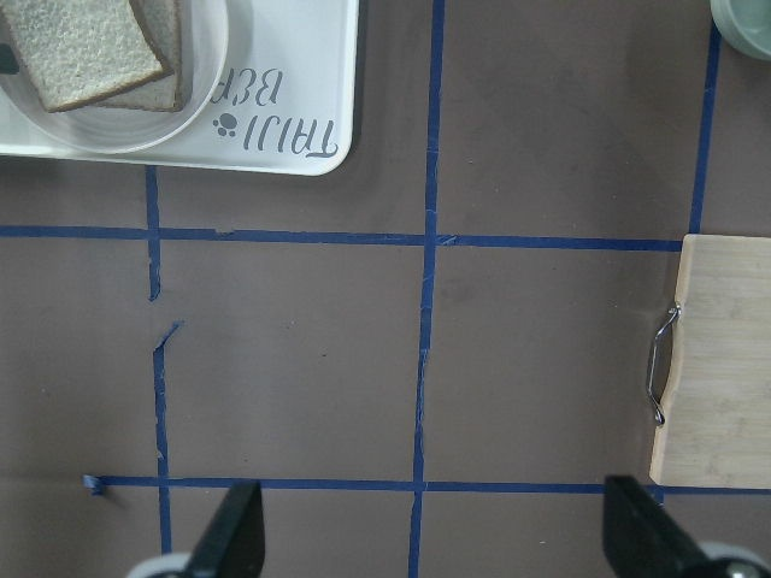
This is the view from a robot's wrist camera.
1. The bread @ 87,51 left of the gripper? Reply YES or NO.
YES
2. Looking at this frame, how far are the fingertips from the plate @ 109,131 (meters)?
roughly 0.447 m
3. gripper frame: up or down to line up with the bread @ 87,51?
up
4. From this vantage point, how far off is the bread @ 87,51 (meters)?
roughly 0.433 m
